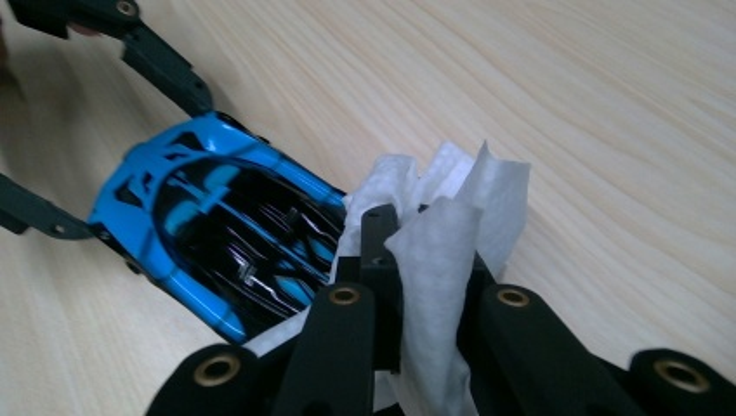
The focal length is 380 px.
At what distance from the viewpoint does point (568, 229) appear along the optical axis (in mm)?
155

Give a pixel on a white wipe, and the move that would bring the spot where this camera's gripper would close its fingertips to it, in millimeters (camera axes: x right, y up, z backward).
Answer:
(452, 234), offset (7, 1, 42)

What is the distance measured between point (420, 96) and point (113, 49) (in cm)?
18.2

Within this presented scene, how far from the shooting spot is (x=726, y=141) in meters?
0.171

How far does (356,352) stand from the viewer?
5.5 centimetres

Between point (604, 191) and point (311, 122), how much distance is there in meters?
0.137

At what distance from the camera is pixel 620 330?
0.136m

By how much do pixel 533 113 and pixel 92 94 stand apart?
231 mm

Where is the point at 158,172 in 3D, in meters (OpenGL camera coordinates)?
(-0.083, 0.014, -0.149)

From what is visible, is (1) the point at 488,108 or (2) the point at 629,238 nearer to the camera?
(2) the point at 629,238

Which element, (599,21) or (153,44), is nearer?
(153,44)

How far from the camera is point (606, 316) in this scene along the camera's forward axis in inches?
5.45

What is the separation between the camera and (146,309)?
0.147m

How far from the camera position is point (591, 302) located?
14.1cm

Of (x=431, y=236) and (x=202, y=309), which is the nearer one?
(x=431, y=236)

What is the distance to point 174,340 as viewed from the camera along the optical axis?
5.57 inches

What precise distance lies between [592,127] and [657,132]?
0.095ft

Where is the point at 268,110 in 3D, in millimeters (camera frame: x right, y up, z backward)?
(-51, 50, -192)
